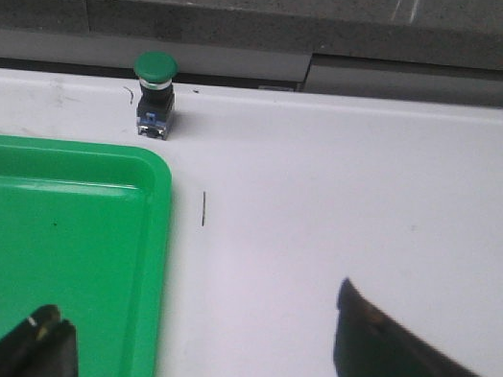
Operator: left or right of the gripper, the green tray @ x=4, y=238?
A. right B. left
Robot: B
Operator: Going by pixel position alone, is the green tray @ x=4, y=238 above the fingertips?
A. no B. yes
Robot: B
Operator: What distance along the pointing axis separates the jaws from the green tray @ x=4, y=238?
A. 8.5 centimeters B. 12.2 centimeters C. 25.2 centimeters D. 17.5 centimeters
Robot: C
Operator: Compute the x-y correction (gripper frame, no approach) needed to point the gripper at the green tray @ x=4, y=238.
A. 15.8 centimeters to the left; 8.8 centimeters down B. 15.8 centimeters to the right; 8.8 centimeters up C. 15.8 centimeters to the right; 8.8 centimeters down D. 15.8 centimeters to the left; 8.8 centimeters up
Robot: A
